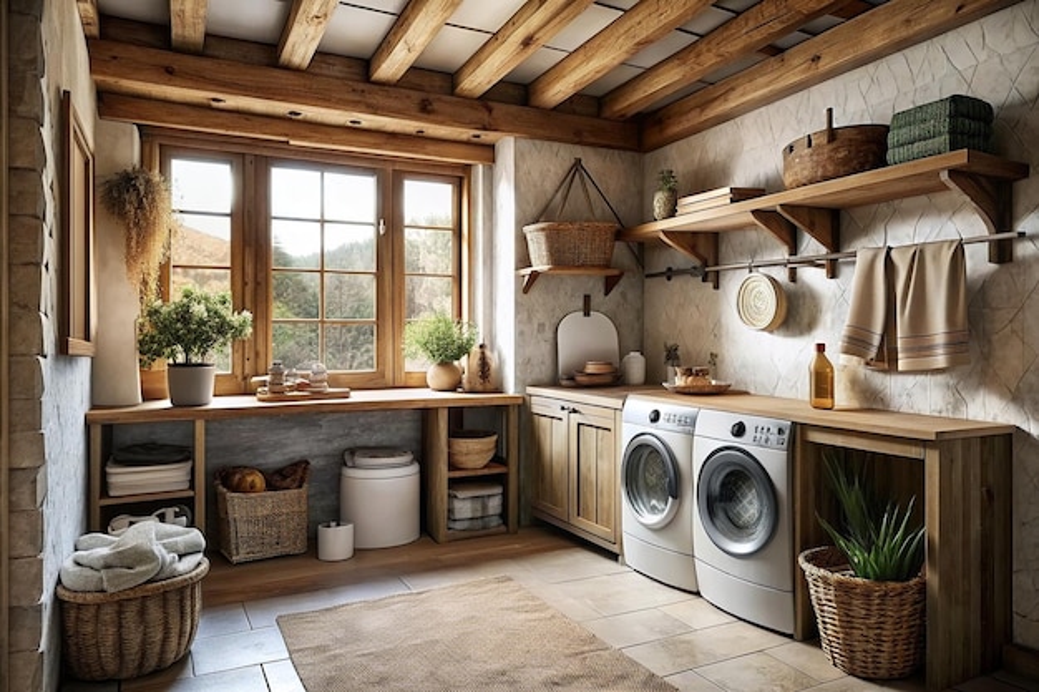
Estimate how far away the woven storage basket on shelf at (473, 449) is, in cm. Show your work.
Edge pixels: (448, 448), (497, 448)
True span ~ 27.5 cm
Span in pixels = 497 - 448 = 49 px
Focal length ~ 740 px
Distance = focal length * true span / span in pixels = 740 * 27.5 / 49 = 415.3 cm
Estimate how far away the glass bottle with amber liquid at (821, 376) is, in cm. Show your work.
Edge pixels: (822, 342), (821, 409)
True span ~ 27.3 cm
Span in pixels = sqrt((822 - 821)**2 + (409 - 342)**2) = 67 px
Distance = focal length * true span / span in pixels = 740 * 27.3 / 67 = 301.5 cm
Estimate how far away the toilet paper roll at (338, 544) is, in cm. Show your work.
Edge pixels: (335, 521), (335, 562)
True span ~ 20.5 cm
Span in pixels = 562 - 521 = 41 px
Distance = focal length * true span / span in pixels = 740 * 20.5 / 41 = 370.0 cm
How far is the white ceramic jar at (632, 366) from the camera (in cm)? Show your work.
Edge pixels: (634, 350), (634, 385)
True span ~ 20.7 cm
Span in pixels = 385 - 350 = 35 px
Distance = focal length * true span / span in pixels = 740 * 20.7 / 35 = 437.7 cm
